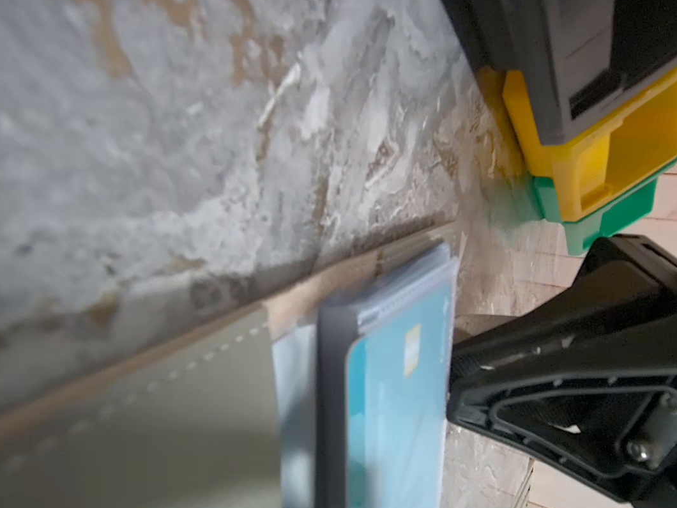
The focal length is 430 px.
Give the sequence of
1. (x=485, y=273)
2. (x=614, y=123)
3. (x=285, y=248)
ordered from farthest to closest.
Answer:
(x=485, y=273) → (x=614, y=123) → (x=285, y=248)

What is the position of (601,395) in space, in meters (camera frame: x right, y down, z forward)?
(0.093, 0.047, 0.143)

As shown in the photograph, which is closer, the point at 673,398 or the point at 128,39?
the point at 128,39

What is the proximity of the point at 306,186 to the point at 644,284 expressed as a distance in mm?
127

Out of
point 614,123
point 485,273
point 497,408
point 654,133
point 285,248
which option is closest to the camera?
point 285,248

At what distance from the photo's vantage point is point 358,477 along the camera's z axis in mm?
89

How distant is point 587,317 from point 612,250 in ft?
0.12

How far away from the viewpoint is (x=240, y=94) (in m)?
0.07

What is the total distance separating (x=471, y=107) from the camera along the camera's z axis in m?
0.17

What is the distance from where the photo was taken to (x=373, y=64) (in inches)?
4.10

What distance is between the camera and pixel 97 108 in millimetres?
53

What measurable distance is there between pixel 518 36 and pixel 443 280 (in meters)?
0.06

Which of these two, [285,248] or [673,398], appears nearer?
[285,248]

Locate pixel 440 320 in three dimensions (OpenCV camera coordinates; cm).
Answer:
(2.9, 1.8, 11.9)

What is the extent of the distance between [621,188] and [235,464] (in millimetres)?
267

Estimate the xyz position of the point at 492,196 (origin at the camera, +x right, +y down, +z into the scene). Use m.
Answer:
(0.075, -0.025, 0.210)

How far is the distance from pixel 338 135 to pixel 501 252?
7.19 inches

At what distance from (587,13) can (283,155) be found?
9.2cm

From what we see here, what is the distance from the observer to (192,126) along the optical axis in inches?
2.52

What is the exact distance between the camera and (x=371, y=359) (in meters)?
0.09

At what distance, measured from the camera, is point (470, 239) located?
0.19 metres

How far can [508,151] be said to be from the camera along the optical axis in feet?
0.74

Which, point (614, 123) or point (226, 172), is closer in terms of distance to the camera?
point (226, 172)
